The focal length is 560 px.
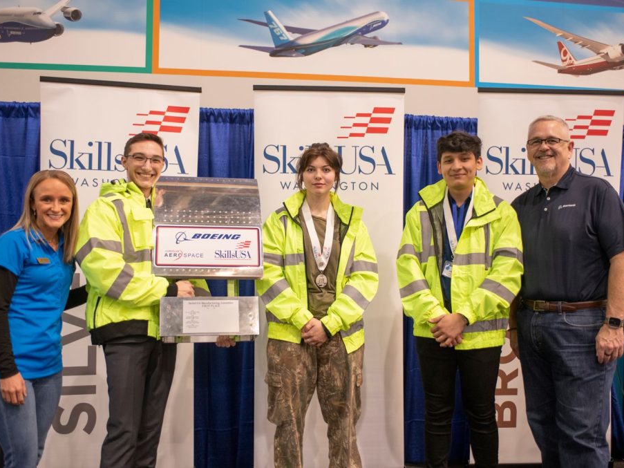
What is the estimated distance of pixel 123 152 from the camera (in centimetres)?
336

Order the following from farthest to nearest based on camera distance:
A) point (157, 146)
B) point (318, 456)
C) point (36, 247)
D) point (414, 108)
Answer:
point (414, 108) → point (318, 456) → point (157, 146) → point (36, 247)

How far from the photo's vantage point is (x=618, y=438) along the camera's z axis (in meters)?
3.98

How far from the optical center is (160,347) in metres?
2.40

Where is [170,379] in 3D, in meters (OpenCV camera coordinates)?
(-0.63, 0.65, 2.48)

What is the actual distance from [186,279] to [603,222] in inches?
72.9

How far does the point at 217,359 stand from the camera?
373 centimetres

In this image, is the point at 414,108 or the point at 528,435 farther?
the point at 414,108

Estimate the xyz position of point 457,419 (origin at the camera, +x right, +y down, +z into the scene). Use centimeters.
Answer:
(102, 130, 388)

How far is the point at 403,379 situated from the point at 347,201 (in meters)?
1.36

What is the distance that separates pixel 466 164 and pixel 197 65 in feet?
7.97

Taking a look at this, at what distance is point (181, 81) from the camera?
4215mm

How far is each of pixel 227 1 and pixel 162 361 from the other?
118 inches

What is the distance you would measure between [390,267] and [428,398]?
0.93 m

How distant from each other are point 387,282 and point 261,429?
1.15 meters

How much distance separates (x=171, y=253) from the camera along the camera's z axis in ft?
7.27

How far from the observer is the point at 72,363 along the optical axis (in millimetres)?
3331

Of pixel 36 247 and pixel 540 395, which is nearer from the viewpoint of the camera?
pixel 36 247

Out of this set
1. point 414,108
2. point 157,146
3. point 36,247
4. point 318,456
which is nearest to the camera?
point 36,247

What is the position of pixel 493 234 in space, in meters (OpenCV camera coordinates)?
(0.87, 0.00, 2.65)

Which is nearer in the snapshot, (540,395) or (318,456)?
(540,395)

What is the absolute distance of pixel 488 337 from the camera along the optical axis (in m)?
2.56

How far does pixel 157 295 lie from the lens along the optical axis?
228 cm
